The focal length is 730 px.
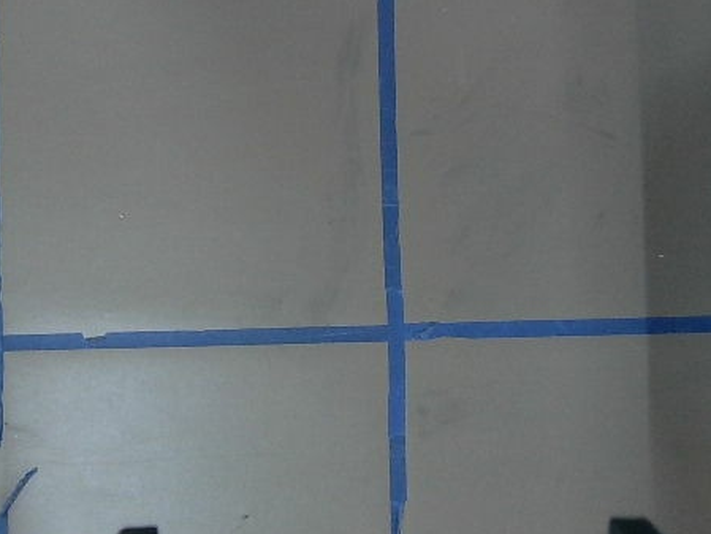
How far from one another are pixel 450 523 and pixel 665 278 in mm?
198

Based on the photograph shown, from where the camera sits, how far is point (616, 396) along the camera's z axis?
449 mm

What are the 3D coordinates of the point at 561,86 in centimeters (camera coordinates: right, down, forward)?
(12.4, -10.9, 44.6)

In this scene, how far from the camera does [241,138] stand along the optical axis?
0.447m

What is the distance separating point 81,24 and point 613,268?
0.358m

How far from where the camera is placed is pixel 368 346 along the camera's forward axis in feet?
1.473

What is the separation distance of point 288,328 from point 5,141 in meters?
0.211

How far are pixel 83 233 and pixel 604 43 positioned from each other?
1.109 ft

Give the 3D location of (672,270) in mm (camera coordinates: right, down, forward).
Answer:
(191, 2, 448)

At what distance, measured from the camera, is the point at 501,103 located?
17.59 inches

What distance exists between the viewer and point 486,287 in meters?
0.448

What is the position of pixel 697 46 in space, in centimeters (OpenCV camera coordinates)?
(20.5, -13.2, 44.6)

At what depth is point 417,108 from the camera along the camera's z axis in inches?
17.59

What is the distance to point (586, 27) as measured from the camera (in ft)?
1.463

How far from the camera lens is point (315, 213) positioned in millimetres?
448

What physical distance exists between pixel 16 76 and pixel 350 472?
1.050 ft

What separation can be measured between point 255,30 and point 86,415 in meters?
0.260

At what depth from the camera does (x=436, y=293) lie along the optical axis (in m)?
0.448
